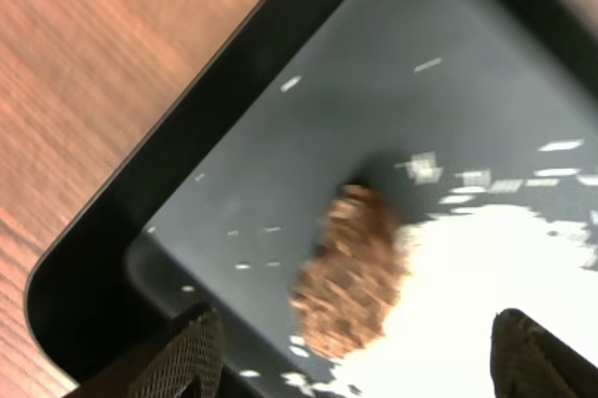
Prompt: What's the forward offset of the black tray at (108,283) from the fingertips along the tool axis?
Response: 2.9 inches

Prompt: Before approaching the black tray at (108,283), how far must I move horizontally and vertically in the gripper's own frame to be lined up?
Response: 3.7 inches left / 2.0 inches down

